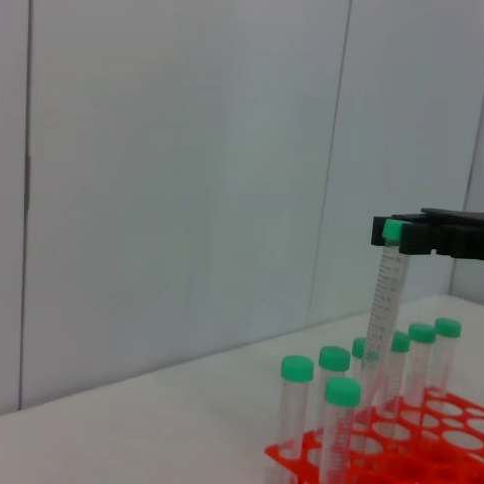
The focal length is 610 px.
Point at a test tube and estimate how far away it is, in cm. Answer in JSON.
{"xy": [447, 328], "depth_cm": 50.4}
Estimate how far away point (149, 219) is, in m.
0.583
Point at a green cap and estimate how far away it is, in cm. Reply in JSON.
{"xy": [342, 390], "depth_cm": 36.2}
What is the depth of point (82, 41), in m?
0.495
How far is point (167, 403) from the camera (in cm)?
56.5
